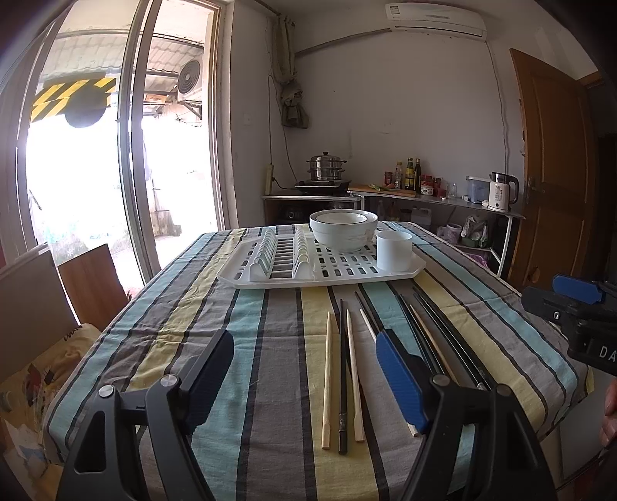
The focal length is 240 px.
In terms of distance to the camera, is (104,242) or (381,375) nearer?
(381,375)

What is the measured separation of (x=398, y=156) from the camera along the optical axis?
5.236ft

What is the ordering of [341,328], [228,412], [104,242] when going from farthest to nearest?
1. [104,242]
2. [341,328]
3. [228,412]

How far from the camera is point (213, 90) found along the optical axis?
1.151 m

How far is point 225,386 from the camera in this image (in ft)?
0.689

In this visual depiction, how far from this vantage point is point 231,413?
0.595 ft

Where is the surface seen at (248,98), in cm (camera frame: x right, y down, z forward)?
(-40.3, -120.5, 130.6)

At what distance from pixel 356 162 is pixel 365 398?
1896 mm

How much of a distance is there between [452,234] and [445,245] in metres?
1.141

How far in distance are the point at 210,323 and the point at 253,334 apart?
0.229ft

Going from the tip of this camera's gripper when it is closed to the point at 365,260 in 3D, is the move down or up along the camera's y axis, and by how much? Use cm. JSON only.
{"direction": "up", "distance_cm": 5.4}

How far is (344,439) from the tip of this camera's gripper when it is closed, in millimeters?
109

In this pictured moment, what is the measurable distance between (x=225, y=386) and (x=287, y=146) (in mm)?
2072

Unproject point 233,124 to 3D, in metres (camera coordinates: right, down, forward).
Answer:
(-0.474, -0.955, 1.295)

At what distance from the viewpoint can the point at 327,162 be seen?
1576 mm

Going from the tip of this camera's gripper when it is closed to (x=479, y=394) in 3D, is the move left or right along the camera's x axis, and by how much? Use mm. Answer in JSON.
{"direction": "right", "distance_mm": 65}

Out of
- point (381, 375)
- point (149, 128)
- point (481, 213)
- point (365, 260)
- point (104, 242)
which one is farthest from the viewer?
point (149, 128)

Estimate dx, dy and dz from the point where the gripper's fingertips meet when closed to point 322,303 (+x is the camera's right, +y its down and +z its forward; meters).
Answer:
(0.026, 0.016, 0.220)

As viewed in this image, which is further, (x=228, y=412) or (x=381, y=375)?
(x=381, y=375)

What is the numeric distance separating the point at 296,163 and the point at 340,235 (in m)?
1.724

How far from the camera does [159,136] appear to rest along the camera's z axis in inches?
93.43

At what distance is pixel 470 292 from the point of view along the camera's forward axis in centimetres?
35.1

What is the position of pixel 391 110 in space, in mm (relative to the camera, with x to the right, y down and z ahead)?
(680, -1258, 1468)

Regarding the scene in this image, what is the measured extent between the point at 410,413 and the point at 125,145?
1383 millimetres

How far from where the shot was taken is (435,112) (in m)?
1.310

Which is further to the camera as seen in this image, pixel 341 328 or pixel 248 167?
pixel 248 167

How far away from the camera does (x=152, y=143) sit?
2.301m
